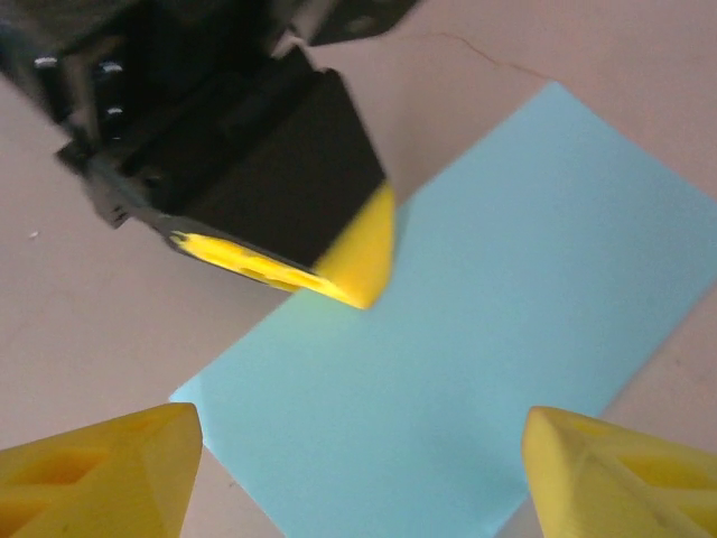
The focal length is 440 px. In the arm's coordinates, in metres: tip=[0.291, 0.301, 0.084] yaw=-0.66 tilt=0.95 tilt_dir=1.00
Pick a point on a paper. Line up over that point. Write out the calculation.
Paper: at (482, 360)
Going straight down, the gripper lands at: (384, 452)
Error right in the picture ≈ 0.037 m
Error up in the picture ≈ 0.032 m
Picture right, in the arm's axes = (cos(yaw), sin(yaw)) = (cos(-0.66), sin(-0.66)) = (0.790, -0.613)
Picture up, in the arm's axes = (-sin(yaw), cos(yaw)) = (0.613, 0.790)
Move = error right * picture right + error up * picture up = 0.037 * (0.790, -0.613) + 0.032 * (0.613, 0.790) = (0.049, 0.003) m
Target = tip + move = (0.291, 0.301) + (0.049, 0.003) = (0.340, 0.304) m
Distance to move = sqrt(0.049^2 + 0.003^2) = 0.049 m
Lined up to begin with (within 0.02 m)? 0.049 >= 0.02, so no
